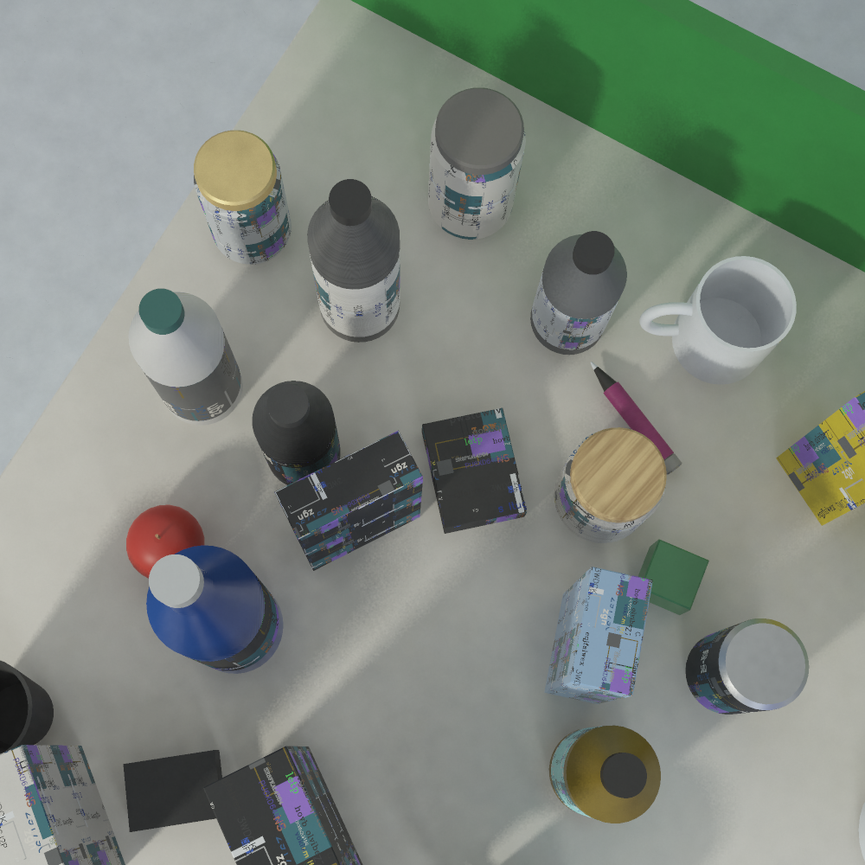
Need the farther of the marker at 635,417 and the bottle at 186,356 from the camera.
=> the marker
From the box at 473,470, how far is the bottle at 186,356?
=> about 0.258 meters
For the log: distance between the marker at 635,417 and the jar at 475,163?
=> about 0.254 meters
